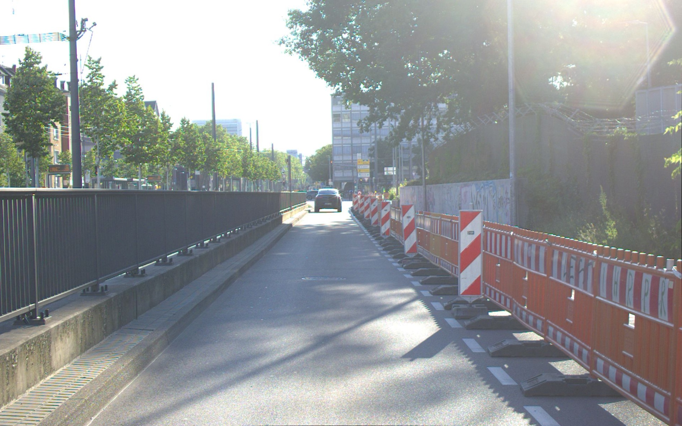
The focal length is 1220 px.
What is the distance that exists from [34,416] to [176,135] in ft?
167

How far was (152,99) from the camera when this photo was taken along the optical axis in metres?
57.9

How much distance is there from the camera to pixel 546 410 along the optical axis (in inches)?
344

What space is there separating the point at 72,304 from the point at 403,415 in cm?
350

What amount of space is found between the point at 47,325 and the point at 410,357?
3.79 meters

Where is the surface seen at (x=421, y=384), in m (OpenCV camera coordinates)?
(0.68, 1.43, 9.98)

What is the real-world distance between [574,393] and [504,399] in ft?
1.73

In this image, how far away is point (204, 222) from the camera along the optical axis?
2049 centimetres

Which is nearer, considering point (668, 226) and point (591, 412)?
point (591, 412)

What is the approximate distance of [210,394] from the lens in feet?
31.1

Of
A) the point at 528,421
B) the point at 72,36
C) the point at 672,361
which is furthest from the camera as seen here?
the point at 72,36

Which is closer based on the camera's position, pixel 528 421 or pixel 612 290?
pixel 528 421

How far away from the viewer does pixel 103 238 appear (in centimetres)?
1159

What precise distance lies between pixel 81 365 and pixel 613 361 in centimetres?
410

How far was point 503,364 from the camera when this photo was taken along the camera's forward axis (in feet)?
36.1

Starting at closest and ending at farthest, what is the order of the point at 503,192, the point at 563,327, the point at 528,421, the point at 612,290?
the point at 528,421, the point at 612,290, the point at 563,327, the point at 503,192

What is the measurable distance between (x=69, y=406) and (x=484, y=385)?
11.5ft

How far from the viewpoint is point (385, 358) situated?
11455 mm

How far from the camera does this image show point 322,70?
64066 mm

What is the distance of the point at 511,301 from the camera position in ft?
47.3

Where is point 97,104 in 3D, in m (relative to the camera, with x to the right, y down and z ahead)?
(-9.34, -4.00, 47.22)

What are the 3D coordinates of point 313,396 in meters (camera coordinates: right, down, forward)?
(-0.20, 1.42, 9.31)

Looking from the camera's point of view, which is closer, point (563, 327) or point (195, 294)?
point (563, 327)
